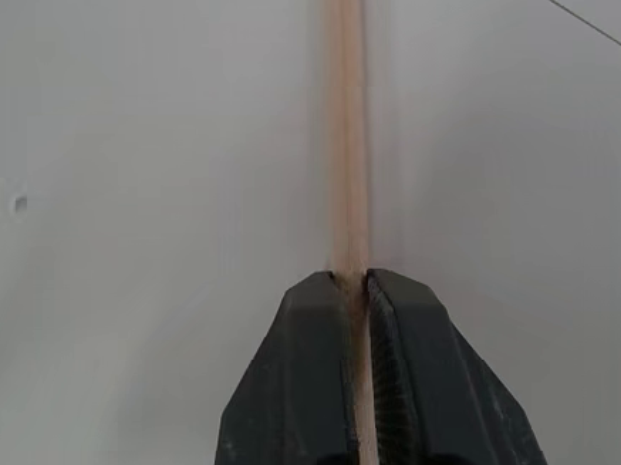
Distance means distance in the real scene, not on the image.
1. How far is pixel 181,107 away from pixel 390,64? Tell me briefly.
Roughly 1.7 inches.
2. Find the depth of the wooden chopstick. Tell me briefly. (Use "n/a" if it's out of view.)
Roughly 4.3 inches.
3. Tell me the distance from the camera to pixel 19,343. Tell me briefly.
I'd say 4.1 inches.
